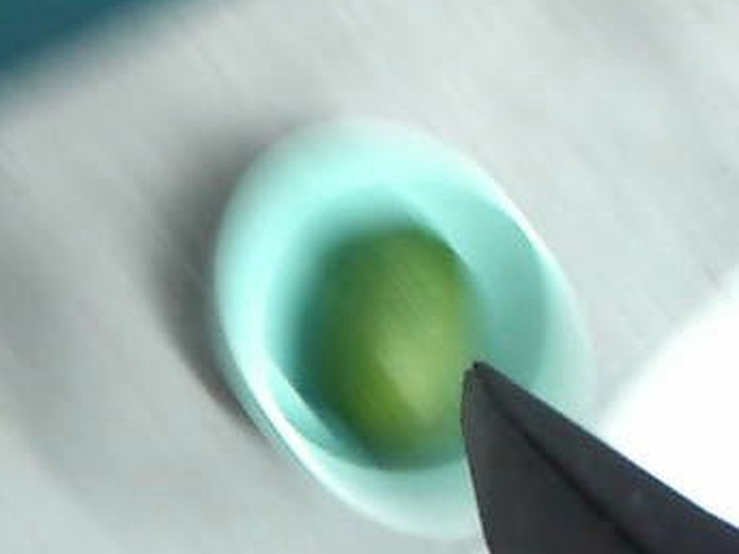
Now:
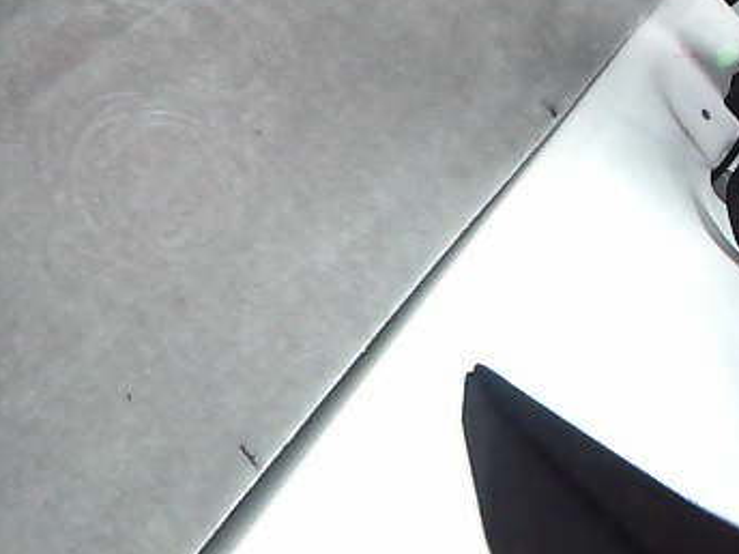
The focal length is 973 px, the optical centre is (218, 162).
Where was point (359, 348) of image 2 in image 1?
hidden
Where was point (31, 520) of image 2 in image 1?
out of view
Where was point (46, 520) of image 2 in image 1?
out of view
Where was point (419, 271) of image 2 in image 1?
hidden
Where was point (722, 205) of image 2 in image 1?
out of view
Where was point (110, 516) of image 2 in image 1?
out of view
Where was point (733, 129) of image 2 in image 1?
out of view
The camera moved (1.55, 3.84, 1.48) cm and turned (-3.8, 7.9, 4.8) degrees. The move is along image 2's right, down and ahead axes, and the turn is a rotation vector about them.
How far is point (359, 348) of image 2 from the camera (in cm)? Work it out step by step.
Same point in image 1: hidden, so can't triangulate
Estimated depth ≈ 35.8 cm
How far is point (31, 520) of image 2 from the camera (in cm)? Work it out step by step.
Same point in image 1: out of view, so can't triangulate
Estimated depth ≈ 29.1 cm
